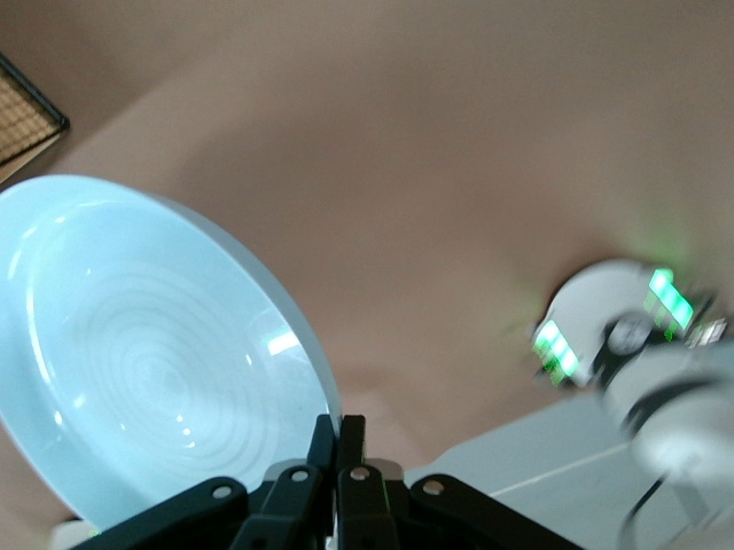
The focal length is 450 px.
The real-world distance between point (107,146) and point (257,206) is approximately 0.165 m.
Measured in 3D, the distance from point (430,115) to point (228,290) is 0.366 m.
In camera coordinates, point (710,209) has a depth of 0.542 m.
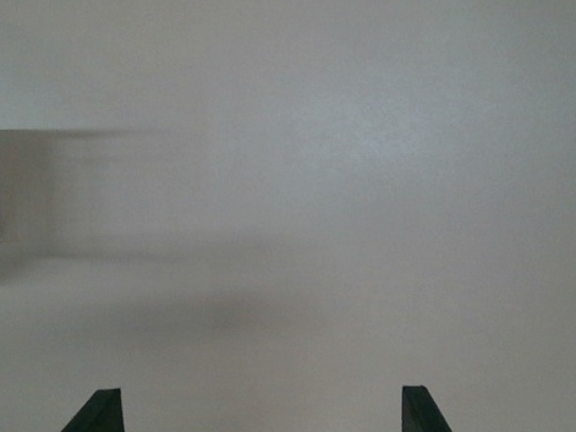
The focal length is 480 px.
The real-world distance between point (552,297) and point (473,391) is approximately 0.167 m.
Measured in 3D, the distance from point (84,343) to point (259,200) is 0.319 m.
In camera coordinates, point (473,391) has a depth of 0.651 m.
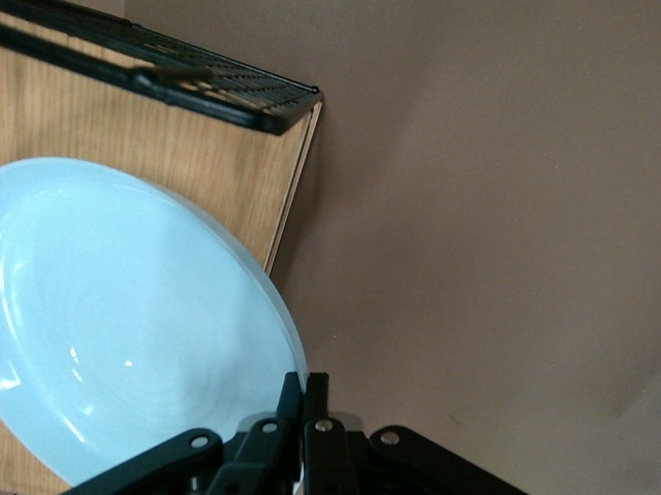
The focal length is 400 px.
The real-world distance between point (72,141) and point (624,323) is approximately 0.472 m.
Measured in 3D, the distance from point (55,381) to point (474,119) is 0.328 m.
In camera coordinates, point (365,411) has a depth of 0.443 m.
